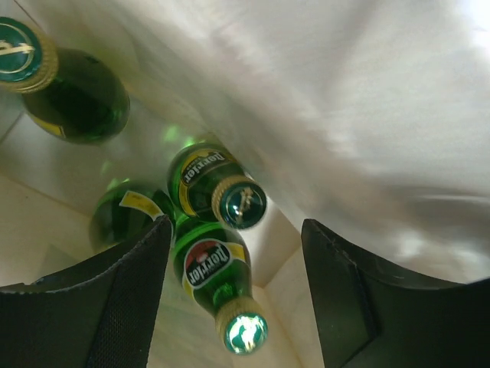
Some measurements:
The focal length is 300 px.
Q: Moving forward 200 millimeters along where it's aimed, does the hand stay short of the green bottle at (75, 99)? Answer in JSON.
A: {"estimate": false}
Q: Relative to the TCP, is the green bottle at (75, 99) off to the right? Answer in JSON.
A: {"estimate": false}
